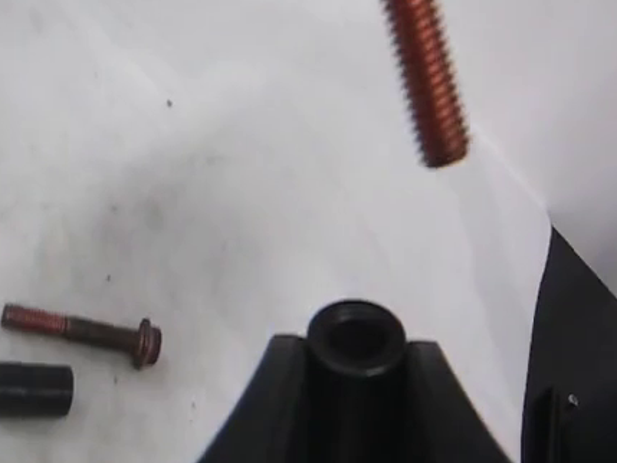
In camera coordinates, the loose bolt @ 76,331 has a depth of 29.5 centimeters.
Seen from the camera, the black sleeve @ 355,334 lies at a depth of 11.4 centimeters.
The camera sees the point at 48,263 at a depth of 31.7 centimeters.
